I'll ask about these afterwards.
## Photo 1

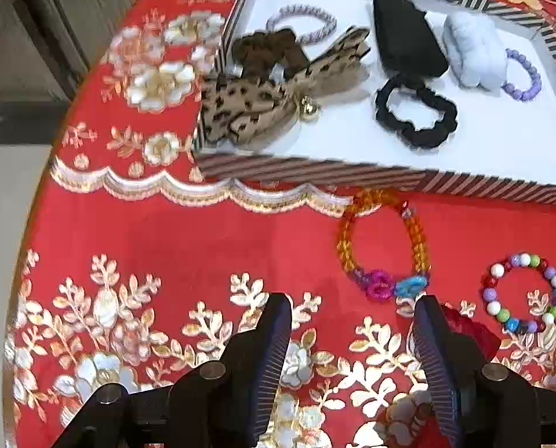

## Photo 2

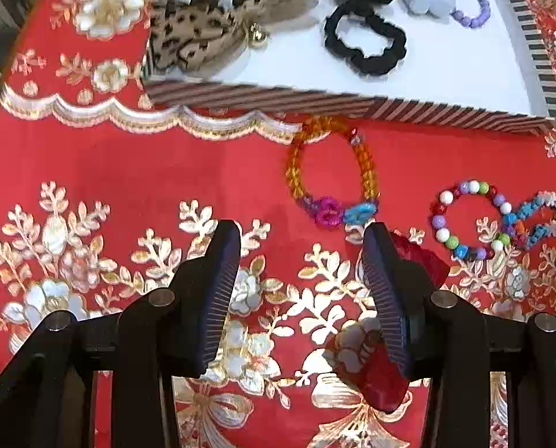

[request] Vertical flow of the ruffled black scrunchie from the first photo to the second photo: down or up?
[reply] up
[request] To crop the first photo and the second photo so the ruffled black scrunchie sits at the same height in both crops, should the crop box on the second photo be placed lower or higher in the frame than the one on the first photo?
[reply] higher
